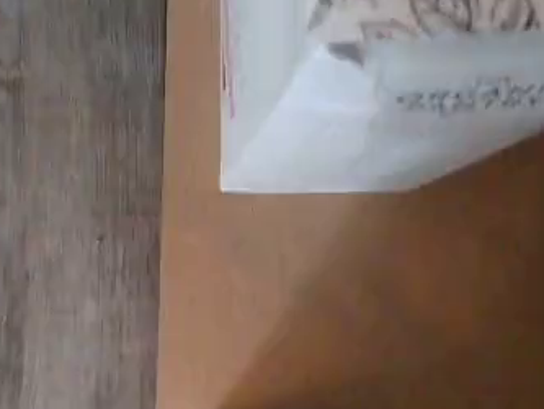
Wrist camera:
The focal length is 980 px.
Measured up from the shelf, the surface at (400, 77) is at seven inches.
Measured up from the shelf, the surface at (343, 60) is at seven inches.
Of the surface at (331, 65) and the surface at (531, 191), the surface at (531, 191) is lower.
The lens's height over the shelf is thirteen inches.
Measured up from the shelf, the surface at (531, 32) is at seven inches.
